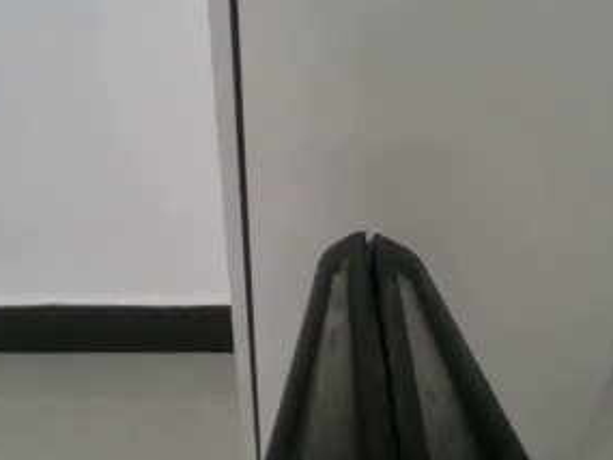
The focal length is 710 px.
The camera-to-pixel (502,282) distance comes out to 0.409 meters.
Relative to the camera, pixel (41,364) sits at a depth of 0.813 meters.
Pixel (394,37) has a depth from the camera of 0.313 meters.
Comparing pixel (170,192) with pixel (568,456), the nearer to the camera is pixel (568,456).
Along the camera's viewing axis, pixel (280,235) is 0.373 meters out.
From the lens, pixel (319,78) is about 0.321 meters away.
